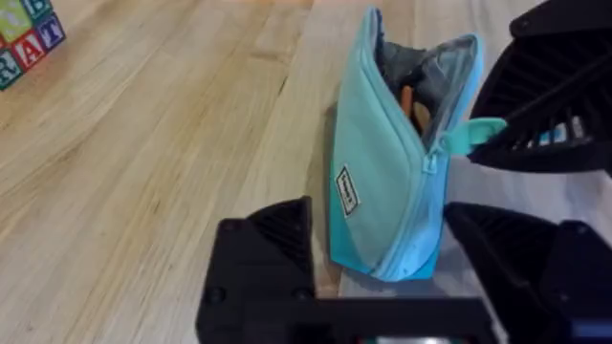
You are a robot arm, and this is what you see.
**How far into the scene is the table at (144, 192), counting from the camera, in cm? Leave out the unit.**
26.8

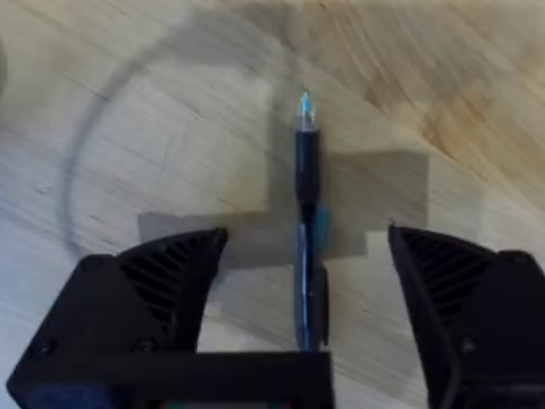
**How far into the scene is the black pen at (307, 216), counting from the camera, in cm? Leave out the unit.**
20.2

